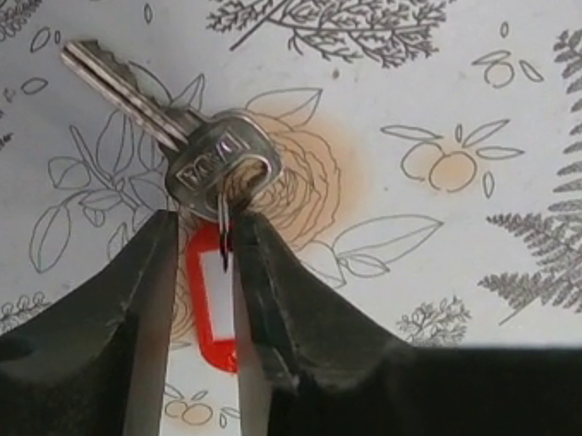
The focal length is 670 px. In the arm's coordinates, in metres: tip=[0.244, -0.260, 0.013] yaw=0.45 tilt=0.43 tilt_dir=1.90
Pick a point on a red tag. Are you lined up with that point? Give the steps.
Red tag: at (213, 314)
Spot straight below the gripper: (200, 225)
Error right in the image ~ 0.003 m
Error up in the image ~ -0.026 m
Image right, in the arm's axes = (cos(yaw), sin(yaw)) = (cos(0.45), sin(0.45)) = (0.900, 0.435)
Image up, in the arm's axes = (-sin(yaw), cos(yaw)) = (-0.435, 0.900)
Move = error right * image right + error up * image up = 0.003 * (0.900, 0.435) + (-0.026) * (-0.435, 0.900) = (0.014, -0.022) m
New position = tip + move = (0.244, -0.260) + (0.014, -0.022) = (0.258, -0.282) m
Distance to move = sqrt(0.014**2 + (-0.022)**2) = 0.026 m
Lined up (within 0.02 m)? 0.026 >= 0.02, so no
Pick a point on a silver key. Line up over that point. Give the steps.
Silver key: at (179, 143)
Spot straight below the gripper: (200, 225)
Error right in the image ~ -0.004 m
Error up in the image ~ 0.019 m
Image right, in the arm's axes = (cos(yaw), sin(yaw)) = (cos(0.45), sin(0.45)) = (0.900, 0.435)
Image up, in the arm's axes = (-sin(yaw), cos(yaw)) = (-0.435, 0.900)
Move = error right * image right + error up * image up = -0.004 * (0.900, 0.435) + 0.019 * (-0.435, 0.900) = (-0.012, 0.015) m
New position = tip + move = (0.244, -0.260) + (-0.012, 0.015) = (0.232, -0.245) m
Distance to move = sqrt((-0.012)**2 + 0.015**2) = 0.019 m
Lined up to begin with (within 0.02 m)? 0.019 < 0.02, so yes
